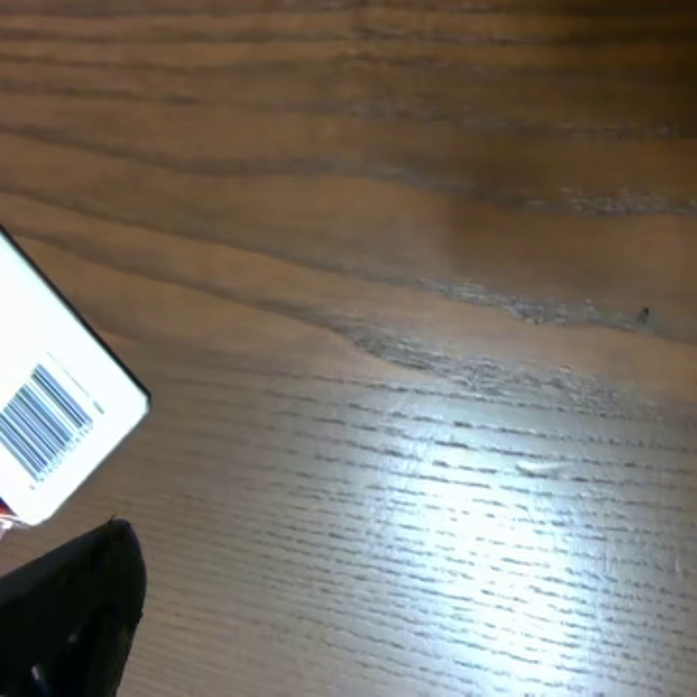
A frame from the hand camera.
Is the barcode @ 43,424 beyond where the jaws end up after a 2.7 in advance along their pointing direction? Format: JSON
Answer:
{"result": true}
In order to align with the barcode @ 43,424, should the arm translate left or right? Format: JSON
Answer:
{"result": "left"}
